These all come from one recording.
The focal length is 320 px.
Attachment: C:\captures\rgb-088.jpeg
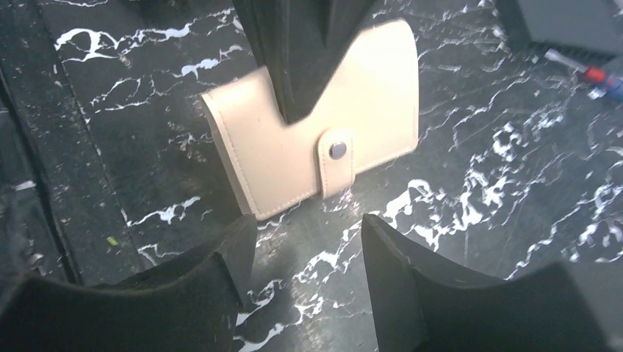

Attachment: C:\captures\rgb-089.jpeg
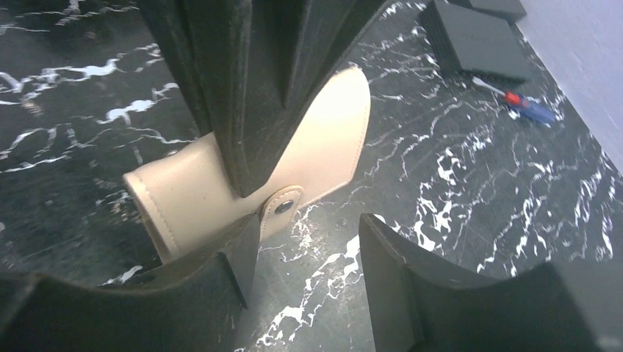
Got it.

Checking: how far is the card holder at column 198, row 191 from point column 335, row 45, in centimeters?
6.6
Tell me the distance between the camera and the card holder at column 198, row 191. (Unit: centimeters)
10.8
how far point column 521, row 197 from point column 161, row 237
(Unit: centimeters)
39.8
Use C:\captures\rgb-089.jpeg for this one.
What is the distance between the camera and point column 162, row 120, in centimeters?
21.4
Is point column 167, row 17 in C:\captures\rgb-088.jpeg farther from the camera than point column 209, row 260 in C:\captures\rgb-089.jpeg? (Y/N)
Y.
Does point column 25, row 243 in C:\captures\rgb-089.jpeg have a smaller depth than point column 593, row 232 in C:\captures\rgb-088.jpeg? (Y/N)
Y.
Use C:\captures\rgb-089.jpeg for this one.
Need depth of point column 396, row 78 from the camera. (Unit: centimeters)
34.2
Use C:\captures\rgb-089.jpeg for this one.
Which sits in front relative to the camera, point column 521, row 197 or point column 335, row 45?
point column 335, row 45
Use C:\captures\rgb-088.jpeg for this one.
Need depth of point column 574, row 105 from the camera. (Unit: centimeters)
36.4
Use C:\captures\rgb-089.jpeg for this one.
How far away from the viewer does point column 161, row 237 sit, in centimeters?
10.6
